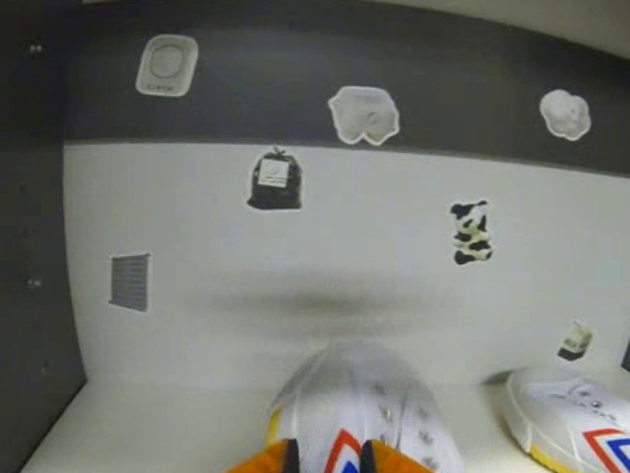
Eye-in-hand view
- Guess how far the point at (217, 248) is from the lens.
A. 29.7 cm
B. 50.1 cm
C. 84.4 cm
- A
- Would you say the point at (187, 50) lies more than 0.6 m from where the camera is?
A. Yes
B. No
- B
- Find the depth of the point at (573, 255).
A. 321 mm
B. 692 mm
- A
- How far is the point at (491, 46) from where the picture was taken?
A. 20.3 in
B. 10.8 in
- B
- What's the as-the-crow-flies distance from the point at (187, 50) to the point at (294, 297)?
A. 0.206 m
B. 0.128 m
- A
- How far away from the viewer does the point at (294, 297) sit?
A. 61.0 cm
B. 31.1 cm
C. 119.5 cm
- B
